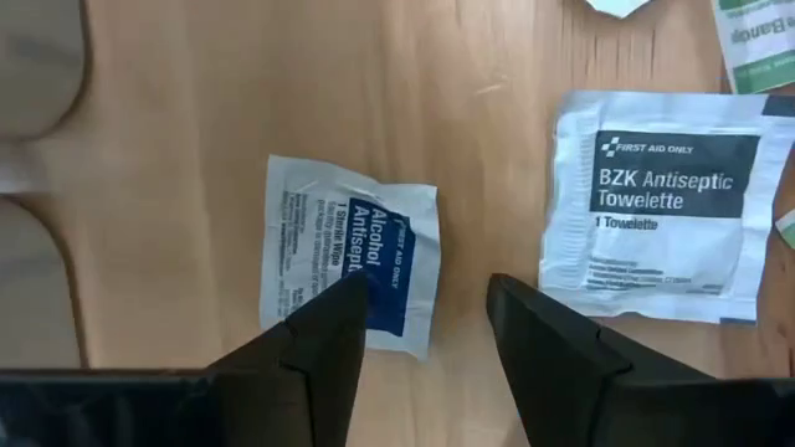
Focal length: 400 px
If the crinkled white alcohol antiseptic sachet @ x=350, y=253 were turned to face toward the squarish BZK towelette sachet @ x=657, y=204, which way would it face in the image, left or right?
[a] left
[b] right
[b] right
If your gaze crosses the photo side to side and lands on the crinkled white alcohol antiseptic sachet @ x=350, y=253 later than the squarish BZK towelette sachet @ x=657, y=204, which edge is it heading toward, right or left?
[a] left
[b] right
[a] left
